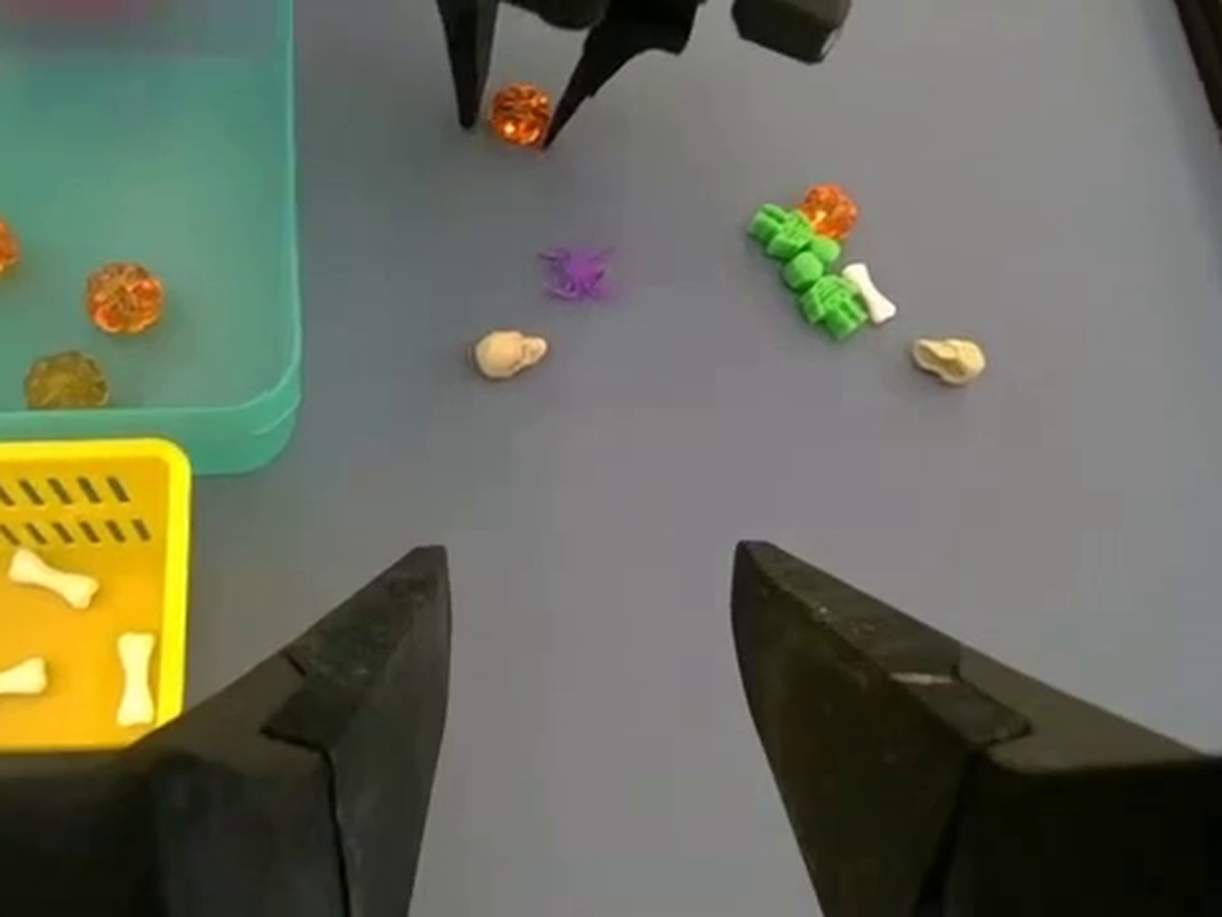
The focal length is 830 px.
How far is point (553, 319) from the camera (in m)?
0.296
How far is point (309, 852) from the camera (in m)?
0.053
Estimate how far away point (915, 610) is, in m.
0.275
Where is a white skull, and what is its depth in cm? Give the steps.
Pixel: (507, 352)
Edge pixels: (478, 366), (537, 336)
Size in pixels = √((537 - 478)² + (366 - 336)²) = 66 px
Physical size ≈ 2.3 cm
Depth = focal length × physical size / size in pixels = 830 × 2.3 / 66 = 28.9 cm
